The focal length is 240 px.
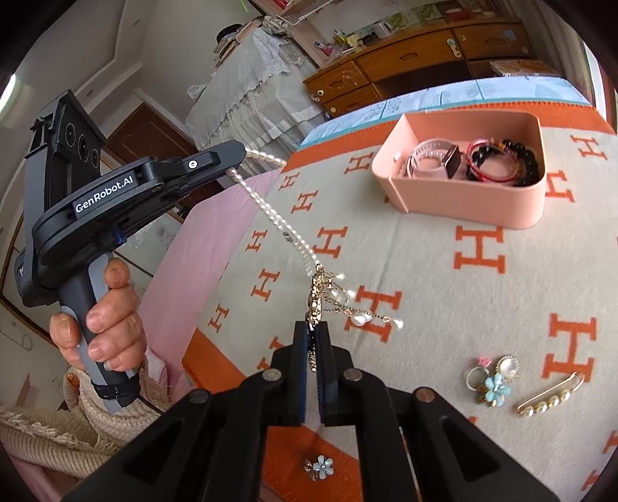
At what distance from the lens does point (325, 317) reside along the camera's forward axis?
22.8 centimetres

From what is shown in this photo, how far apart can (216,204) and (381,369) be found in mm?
1365

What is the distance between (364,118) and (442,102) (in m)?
0.179

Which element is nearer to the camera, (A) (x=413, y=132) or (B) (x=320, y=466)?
(B) (x=320, y=466)

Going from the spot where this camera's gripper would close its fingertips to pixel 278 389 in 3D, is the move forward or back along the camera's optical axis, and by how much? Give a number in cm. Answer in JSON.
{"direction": "back", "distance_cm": 5.4}

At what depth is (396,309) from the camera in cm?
18.5

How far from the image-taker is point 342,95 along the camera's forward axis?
1002 millimetres

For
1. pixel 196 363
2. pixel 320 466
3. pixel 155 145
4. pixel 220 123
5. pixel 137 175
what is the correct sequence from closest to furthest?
pixel 137 175 → pixel 320 466 → pixel 196 363 → pixel 220 123 → pixel 155 145

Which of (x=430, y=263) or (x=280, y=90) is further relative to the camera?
(x=280, y=90)

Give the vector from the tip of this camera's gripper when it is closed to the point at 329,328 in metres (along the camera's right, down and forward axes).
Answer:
(0.018, 0.023, 0.089)

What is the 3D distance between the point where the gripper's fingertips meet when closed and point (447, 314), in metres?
0.105

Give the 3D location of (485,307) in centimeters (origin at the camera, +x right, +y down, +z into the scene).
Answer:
(12.7, 3.0, 13.5)

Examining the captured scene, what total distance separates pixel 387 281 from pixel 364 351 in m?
0.065

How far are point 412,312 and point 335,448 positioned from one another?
12.8cm

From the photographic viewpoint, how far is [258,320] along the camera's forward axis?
294 mm

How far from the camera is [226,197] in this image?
3.974 feet

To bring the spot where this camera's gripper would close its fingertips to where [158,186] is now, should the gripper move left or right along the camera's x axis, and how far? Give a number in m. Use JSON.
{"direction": "left", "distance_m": 0.078}

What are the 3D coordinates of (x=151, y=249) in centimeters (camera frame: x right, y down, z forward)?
(-182.3, -19.1, 226.8)

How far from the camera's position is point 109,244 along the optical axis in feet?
0.352

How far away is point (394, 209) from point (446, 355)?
0.161m

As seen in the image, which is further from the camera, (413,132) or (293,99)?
(293,99)

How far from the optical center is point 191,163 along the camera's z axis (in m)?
0.122

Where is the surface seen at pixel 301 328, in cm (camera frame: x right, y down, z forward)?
(-0.4, 3.1, 11.3)

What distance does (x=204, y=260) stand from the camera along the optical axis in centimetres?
94.7

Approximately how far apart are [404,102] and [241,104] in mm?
1386

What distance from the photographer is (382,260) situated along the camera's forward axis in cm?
21.9

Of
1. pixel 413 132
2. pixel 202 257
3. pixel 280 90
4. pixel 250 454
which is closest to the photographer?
pixel 250 454
